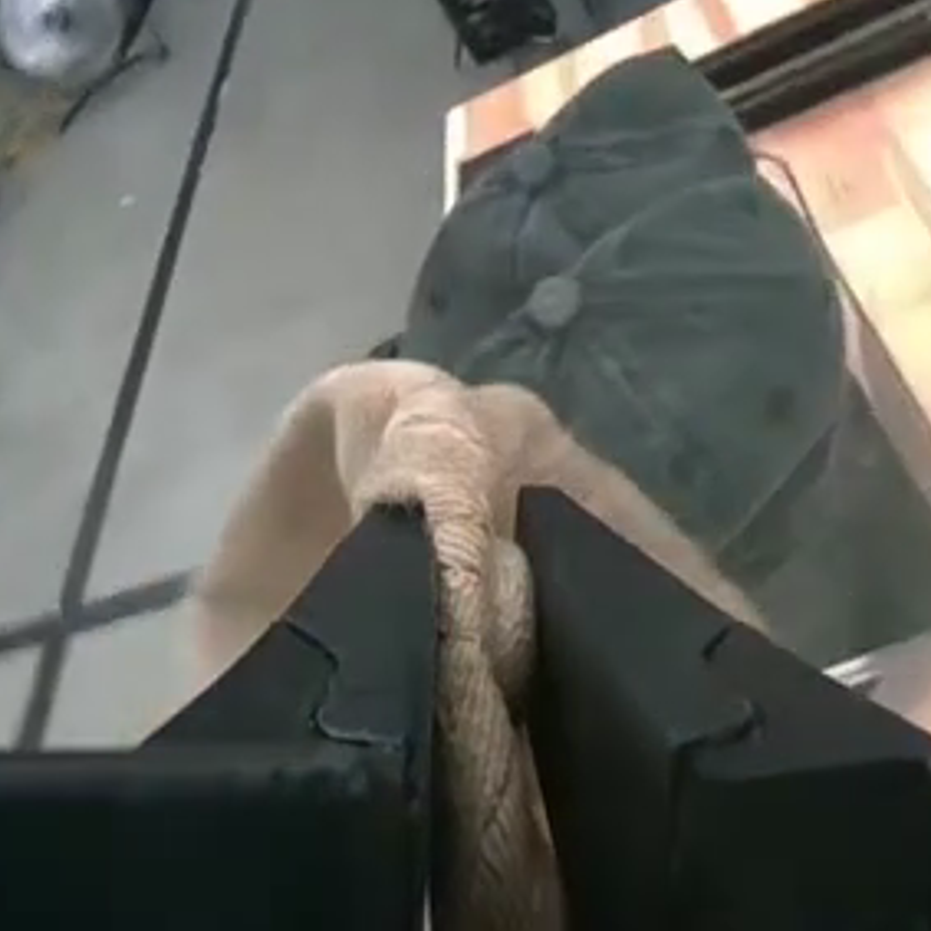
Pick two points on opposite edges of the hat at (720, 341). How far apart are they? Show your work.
True size ≈ 18.8 cm
Opposite edges: (492, 168), (908, 485)
Size in the image = sqrt((908 - 492)^2 + (485 - 168)^2) = 523 px
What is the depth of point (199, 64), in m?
3.68
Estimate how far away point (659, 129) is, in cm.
38.1
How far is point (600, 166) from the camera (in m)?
0.37
